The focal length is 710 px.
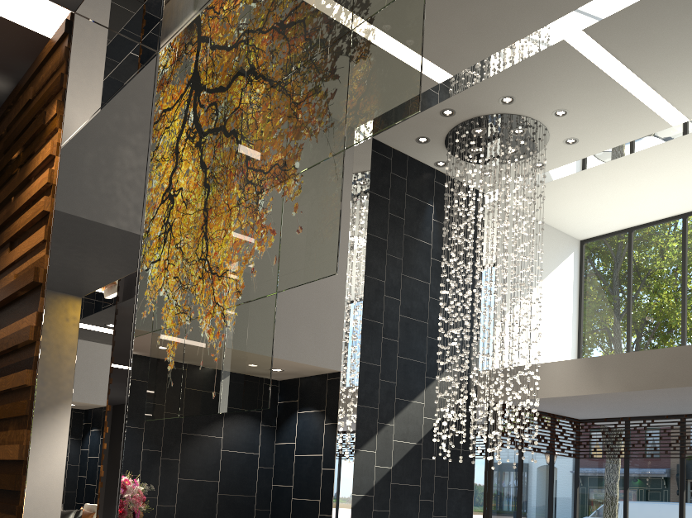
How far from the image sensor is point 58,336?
7.41 feet

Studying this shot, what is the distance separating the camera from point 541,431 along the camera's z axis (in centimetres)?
1098

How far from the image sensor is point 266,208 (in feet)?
12.3

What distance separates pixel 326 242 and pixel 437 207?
7364 millimetres

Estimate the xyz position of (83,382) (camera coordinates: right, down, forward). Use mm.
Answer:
(-854, 395, 2274)

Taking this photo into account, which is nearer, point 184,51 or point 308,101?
point 308,101

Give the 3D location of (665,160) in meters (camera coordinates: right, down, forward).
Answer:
(4.21, -1.24, 10.07)

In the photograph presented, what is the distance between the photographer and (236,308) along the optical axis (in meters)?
3.75

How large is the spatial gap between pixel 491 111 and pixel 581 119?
1.09 metres

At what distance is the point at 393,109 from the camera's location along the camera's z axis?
3.16 metres

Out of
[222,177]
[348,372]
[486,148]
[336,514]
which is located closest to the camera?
[222,177]

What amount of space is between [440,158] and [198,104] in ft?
20.0

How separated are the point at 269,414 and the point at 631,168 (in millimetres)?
5939

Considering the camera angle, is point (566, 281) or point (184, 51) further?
point (566, 281)

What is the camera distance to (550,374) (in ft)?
32.3

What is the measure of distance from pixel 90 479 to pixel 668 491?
10320mm

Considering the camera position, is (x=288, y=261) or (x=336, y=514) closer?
(x=288, y=261)

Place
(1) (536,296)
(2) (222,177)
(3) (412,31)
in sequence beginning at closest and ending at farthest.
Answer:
(3) (412,31)
(2) (222,177)
(1) (536,296)

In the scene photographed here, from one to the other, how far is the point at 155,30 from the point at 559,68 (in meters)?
6.47

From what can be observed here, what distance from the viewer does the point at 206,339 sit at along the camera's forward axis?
392 centimetres

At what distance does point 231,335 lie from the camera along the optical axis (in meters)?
3.72

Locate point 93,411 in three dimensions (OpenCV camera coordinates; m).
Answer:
(-0.83, 0.49, 2.27)

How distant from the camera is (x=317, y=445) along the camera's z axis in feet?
28.4
